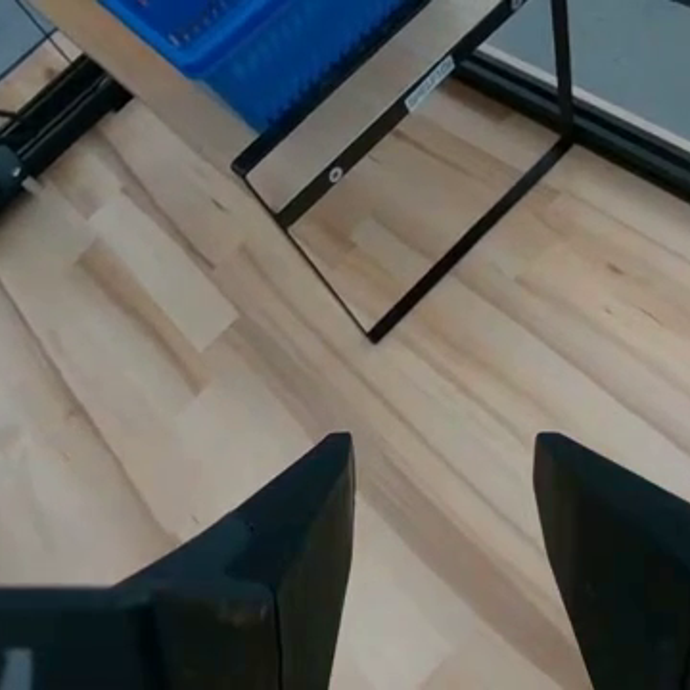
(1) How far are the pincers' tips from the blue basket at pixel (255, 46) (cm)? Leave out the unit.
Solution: 23.2
